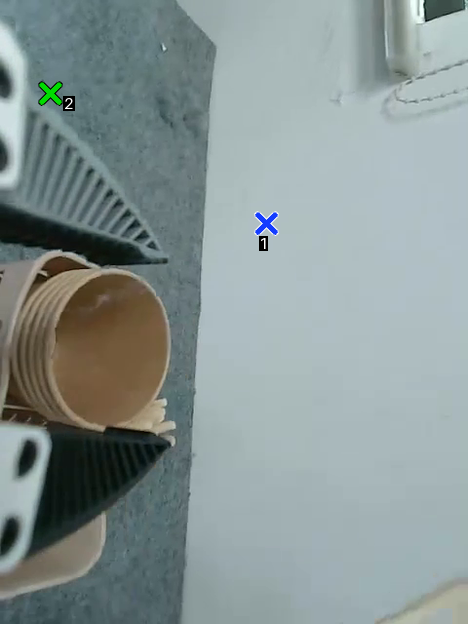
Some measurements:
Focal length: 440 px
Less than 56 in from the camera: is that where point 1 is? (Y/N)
Y.
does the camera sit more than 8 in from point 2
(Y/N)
Y.
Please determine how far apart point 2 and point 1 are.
They're about 12.0 in apart.
